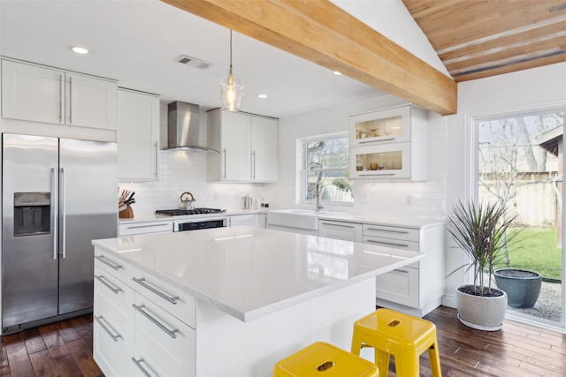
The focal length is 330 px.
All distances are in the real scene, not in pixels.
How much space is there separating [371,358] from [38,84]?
11.7 ft

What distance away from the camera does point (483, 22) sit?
8.85 ft

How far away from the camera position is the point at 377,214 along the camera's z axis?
165 inches

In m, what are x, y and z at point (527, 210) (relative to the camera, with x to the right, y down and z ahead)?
(2.37, 0.21, 3.22)

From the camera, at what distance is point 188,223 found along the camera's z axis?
4066 millimetres

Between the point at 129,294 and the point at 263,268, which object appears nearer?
the point at 263,268

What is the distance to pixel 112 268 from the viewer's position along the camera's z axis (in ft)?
6.66

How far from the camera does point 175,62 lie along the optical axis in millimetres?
3029

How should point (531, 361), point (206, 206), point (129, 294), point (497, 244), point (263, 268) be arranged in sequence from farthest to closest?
point (206, 206)
point (497, 244)
point (531, 361)
point (129, 294)
point (263, 268)

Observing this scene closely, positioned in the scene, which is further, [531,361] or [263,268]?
[531,361]

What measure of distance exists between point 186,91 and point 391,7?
245 cm

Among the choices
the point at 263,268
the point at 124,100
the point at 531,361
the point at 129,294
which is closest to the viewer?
the point at 263,268

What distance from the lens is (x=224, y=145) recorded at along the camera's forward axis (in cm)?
478

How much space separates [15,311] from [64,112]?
1839 mm

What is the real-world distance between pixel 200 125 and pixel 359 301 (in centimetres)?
382

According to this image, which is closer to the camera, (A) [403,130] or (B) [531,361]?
(B) [531,361]

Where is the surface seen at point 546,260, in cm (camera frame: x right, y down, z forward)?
(249, 69, 314)

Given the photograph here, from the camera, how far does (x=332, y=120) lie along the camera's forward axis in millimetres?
4711

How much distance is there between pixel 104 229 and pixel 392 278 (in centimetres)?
297

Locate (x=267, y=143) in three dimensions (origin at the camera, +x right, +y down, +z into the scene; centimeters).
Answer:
(-25, -73, 535)

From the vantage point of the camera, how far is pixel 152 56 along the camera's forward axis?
114 inches

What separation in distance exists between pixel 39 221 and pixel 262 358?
2726 millimetres

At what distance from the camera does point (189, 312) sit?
1303 mm
